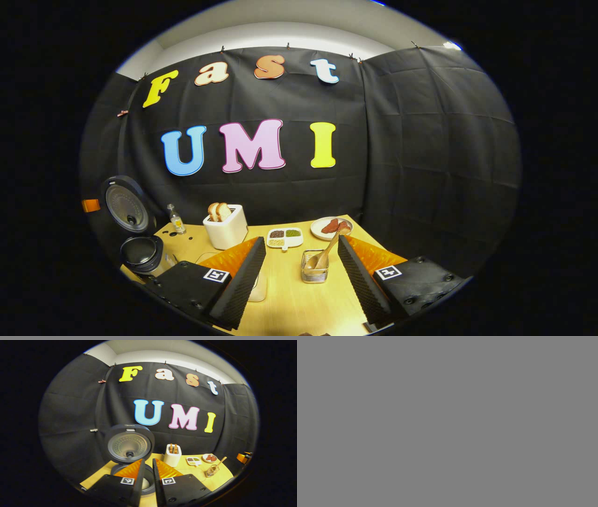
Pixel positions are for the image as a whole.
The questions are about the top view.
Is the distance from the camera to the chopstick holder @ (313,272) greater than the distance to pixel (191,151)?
no
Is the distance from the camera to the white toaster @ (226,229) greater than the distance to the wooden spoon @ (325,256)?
yes
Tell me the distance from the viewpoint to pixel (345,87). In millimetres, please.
Around 965 millimetres.
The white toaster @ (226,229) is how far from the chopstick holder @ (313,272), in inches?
approx 14.2 inches
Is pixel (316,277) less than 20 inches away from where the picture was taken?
yes
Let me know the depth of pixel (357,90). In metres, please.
1.018 metres from the camera.
